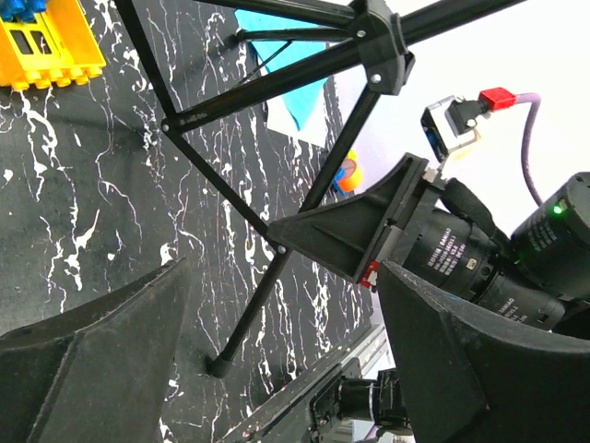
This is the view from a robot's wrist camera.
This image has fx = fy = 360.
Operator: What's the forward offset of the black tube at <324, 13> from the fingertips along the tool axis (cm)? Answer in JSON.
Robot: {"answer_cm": 16.3}
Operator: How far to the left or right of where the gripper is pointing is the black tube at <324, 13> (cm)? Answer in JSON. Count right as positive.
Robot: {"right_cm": 2.4}
